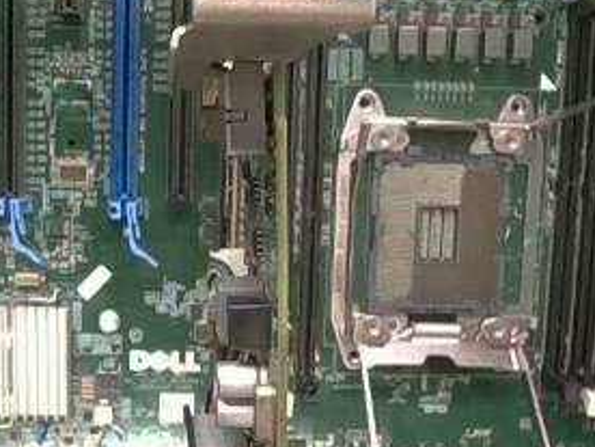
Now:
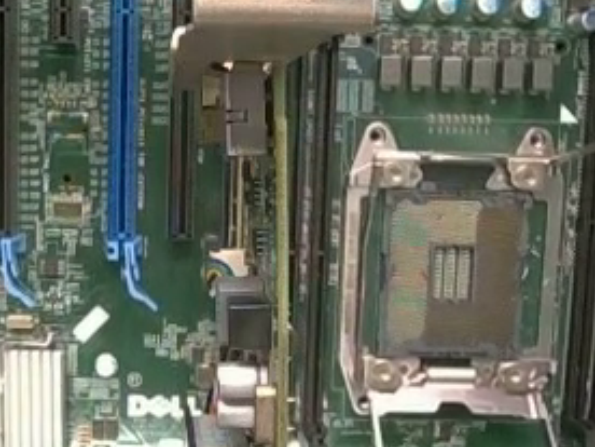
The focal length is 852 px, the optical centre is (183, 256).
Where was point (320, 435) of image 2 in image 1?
[311, 387]
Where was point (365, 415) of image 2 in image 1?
[355, 369]
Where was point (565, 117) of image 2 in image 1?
[545, 85]
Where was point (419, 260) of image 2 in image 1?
[406, 220]
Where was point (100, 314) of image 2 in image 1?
[103, 272]
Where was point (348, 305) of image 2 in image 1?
[339, 264]
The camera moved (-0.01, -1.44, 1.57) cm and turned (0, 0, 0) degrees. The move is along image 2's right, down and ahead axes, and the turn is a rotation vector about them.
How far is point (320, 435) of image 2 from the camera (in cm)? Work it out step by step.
Match in image 1: (311, 387)
Lens distortion: small
Without the rotation = (311, 387) rotated by (0, 0, 0) degrees = (311, 387)
Parallax in y = 387 - 435 = -48 px
Pixels from centre = 387 - 256 = 131 px
Depth = (focal length * move down - pixels from centre * move ahead) / parallax = (852 * (-1.44) - 131 * 1.57) / (-48) = (-1226.88 - 205.67) / (-48) = -1432.55 / (-48) = 29.8 cm
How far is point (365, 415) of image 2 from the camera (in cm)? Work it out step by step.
Match in image 1: (355, 369)
Lens distortion: small
Without the rotation = (355, 369) rotated by (0, 0, 0) degrees = (355, 369)
Parallax in y = 369 - 415 = -46 px
Pixels from centre = 369 - 256 = 113 px
Depth = (focal length * move down - pixels from centre * move ahead) / parallax = (852 * (-1.44) - 113 * 1.57) / (-46) = (-1226.88 - 177.41) / (-46) = -1404.29 / (-46) = 30.5 cm
